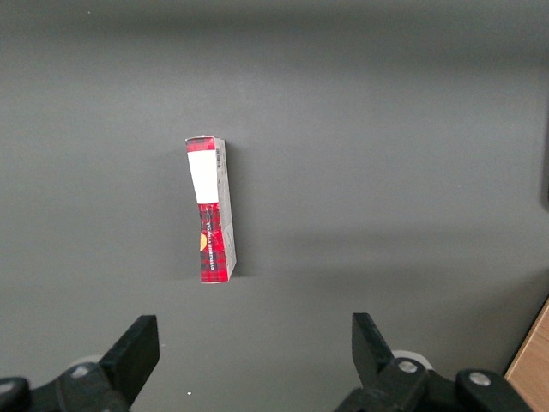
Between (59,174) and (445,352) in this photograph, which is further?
(445,352)

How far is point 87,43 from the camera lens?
489mm

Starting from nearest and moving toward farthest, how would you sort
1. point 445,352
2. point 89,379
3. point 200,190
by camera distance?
point 89,379 → point 200,190 → point 445,352

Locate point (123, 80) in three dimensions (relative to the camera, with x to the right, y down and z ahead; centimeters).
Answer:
(-23.2, -19.6, 49.8)

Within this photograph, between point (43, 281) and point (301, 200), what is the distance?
17.87 inches

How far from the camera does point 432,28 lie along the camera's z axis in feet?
1.590

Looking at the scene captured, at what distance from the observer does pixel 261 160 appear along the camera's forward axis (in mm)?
521

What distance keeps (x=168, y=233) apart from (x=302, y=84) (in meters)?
0.316

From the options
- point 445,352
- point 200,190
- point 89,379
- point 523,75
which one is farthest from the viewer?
point 445,352

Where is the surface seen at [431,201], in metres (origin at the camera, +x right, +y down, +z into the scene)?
(0.249, -0.015, 0.532)

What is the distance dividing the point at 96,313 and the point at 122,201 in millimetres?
206

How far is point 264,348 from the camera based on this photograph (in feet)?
1.918

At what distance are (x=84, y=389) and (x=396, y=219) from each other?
0.513 metres

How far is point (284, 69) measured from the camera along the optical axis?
496 mm

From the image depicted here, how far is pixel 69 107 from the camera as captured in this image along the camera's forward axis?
0.505 meters

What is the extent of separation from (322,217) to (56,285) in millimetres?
461

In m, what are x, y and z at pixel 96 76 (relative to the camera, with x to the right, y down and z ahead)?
(-0.271, -0.201, 0.497)

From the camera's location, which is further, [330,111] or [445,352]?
[445,352]

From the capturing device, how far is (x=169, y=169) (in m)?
0.523

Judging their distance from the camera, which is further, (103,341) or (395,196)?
(103,341)

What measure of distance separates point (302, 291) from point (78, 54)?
1.659 ft

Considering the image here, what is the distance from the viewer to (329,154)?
519 millimetres

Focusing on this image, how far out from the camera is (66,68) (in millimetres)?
495
